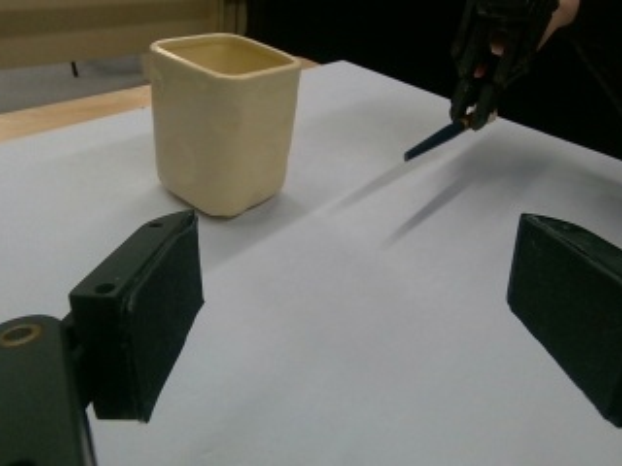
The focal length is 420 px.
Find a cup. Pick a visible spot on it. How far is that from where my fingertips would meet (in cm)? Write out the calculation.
Where the fingertips would meet: at (350, 240), depth ≈ 11.2 cm
Cup: at (222, 78), depth ≈ 25.3 cm
Forward = object depth - fingertip depth = 25.3 - 11.2 = 14.1 cm
Right of the fingertips ≈ -6.4 cm
Down from the fingertips ≈ -9.5 cm
Straight-line distance = sqrt(forward^2 + right^2 + down^2) = sqrt(14.1^2 + (-6.4)^2 + (-9.5)^2) = 18.2 cm
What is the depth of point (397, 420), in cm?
21.6
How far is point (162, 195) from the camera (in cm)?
33.7
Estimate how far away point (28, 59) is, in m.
1.41
